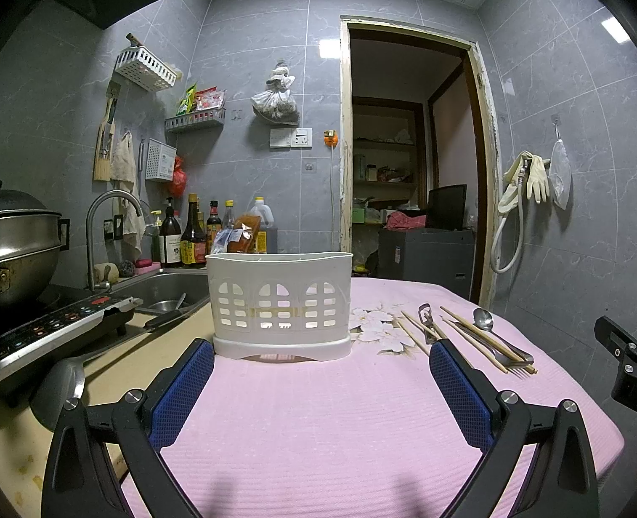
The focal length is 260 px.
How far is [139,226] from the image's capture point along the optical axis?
0.70 metres

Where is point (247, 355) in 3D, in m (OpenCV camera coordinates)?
(-0.089, 0.119, 0.297)

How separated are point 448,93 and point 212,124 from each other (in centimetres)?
173.2

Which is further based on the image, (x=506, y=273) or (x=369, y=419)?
(x=506, y=273)

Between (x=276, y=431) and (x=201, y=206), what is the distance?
3.370ft

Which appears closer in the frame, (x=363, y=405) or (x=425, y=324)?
(x=363, y=405)

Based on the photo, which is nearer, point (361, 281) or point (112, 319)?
point (112, 319)

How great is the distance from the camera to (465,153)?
4.724ft

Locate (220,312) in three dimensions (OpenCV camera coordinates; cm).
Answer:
(-12.3, 6.6, 30.2)

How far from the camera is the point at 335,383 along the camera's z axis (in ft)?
0.83

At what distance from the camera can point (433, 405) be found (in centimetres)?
20.4

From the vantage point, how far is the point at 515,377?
0.22 metres

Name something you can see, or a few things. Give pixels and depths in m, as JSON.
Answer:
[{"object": "caddy", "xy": [278, 303], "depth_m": 0.290}]

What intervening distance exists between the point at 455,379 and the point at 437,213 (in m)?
1.84

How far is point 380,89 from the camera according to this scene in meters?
1.98

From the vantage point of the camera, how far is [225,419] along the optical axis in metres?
0.18

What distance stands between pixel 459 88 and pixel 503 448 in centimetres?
205.5

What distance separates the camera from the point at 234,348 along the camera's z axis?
0.30 meters
